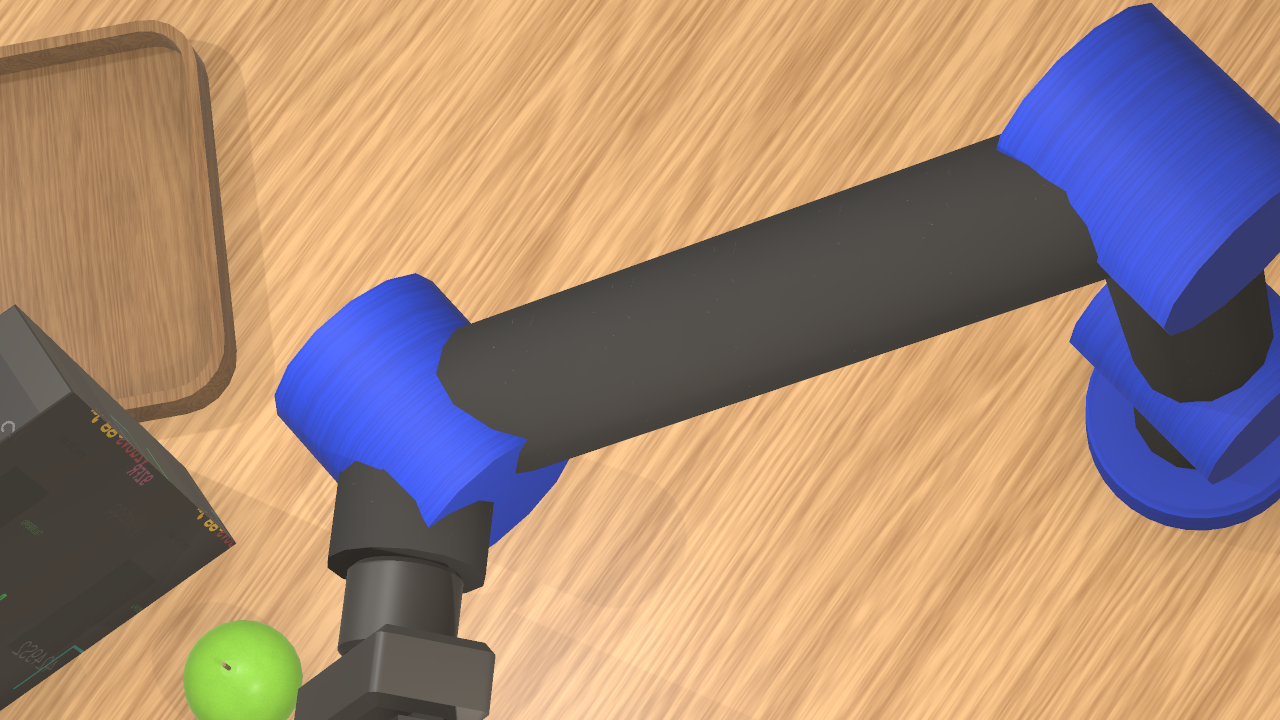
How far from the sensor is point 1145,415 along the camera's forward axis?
1625 mm

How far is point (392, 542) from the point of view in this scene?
1393mm

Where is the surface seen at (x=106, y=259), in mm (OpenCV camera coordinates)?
(-314, -59, 1883)

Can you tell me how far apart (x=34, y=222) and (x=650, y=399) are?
0.640 m

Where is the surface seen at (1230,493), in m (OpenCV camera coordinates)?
(0.317, 0.072, 1.715)

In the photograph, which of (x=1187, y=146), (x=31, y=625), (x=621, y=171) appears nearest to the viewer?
(x=1187, y=146)

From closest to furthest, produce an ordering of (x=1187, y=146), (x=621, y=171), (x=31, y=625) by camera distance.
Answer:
1. (x=1187, y=146)
2. (x=31, y=625)
3. (x=621, y=171)

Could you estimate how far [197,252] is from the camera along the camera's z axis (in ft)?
6.155

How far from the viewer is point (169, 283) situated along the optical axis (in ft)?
6.144

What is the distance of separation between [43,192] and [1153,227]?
84.4 cm

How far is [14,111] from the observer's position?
1920 mm

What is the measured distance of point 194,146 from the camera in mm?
1870

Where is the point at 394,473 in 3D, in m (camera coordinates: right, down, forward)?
(-0.108, 0.050, 1.404)

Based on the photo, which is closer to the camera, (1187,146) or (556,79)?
(1187,146)

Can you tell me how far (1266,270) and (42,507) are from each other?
26.97 inches

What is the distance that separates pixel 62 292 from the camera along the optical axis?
74.04 inches

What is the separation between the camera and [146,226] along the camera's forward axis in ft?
6.186

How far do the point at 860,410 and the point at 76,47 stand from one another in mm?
520

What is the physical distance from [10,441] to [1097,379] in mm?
591

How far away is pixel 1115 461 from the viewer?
1.729m

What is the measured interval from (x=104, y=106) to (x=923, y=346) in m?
0.514

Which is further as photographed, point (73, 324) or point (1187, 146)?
point (73, 324)
